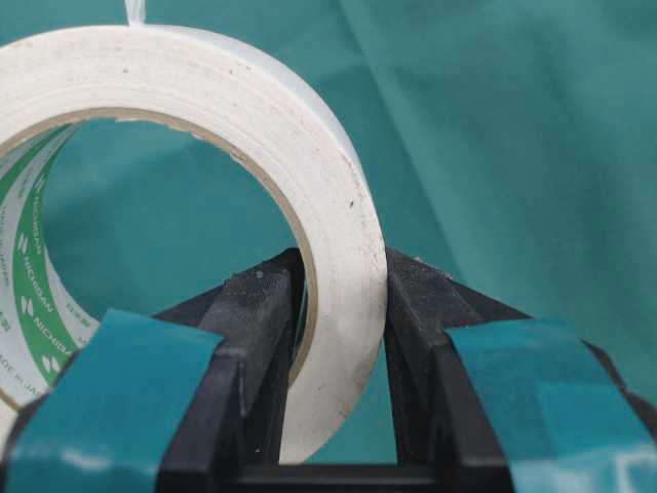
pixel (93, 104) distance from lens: 11.8 centimeters
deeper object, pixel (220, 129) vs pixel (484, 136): Pixel (484, 136)
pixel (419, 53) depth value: 35.0 centimeters
